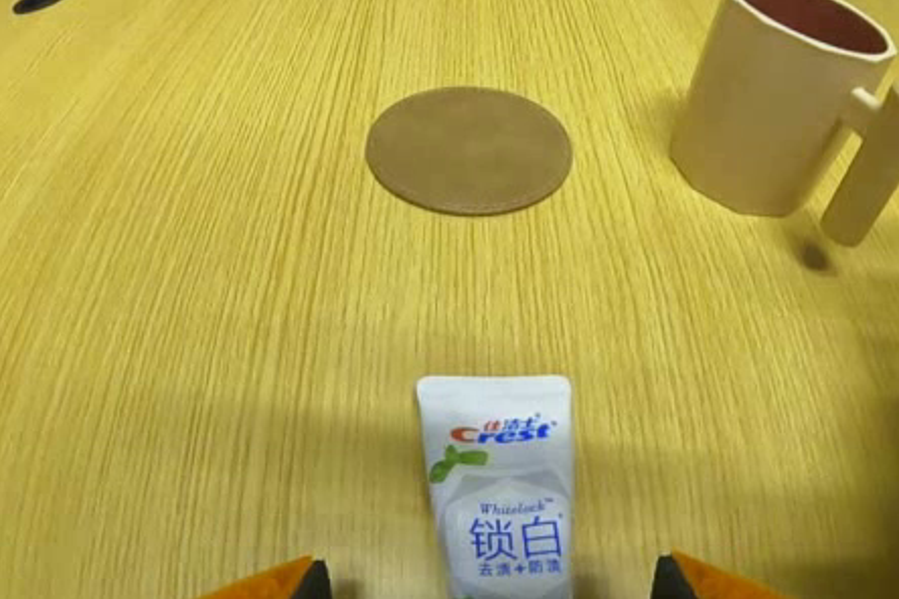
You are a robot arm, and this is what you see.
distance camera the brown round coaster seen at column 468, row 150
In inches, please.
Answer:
Roughly 9.7 inches.
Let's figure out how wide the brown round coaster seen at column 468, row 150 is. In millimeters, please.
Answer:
84 millimeters or so.
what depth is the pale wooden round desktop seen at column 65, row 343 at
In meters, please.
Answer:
About 0.176 meters from the camera.
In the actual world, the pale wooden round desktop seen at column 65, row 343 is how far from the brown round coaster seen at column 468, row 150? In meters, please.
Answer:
It comes to 0.171 meters.
